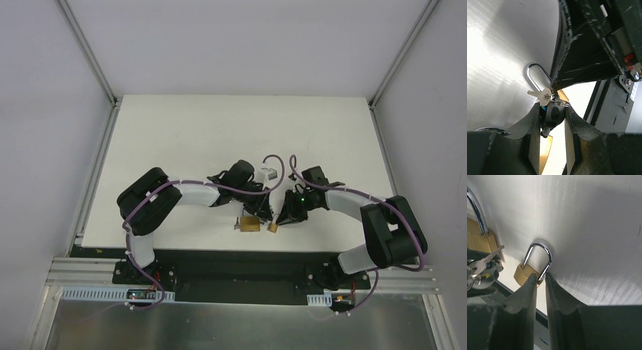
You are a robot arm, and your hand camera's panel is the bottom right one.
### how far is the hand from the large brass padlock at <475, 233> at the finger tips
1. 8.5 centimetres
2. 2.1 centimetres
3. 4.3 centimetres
1

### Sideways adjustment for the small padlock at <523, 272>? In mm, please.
left by 18 millimetres

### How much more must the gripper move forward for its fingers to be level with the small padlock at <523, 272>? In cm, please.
0.6 centimetres

